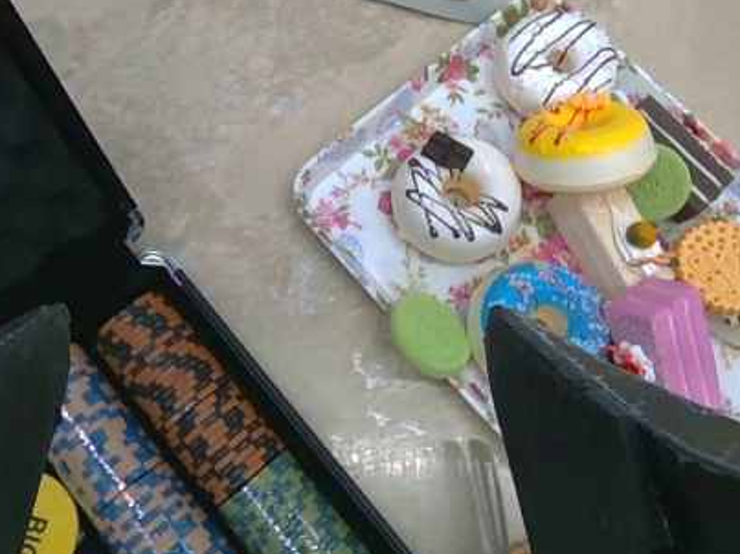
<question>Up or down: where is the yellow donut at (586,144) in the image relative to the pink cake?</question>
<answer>Up.</answer>
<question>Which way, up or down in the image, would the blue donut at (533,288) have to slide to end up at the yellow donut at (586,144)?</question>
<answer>Up.</answer>
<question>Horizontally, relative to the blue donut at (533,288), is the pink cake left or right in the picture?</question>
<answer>Right.</answer>
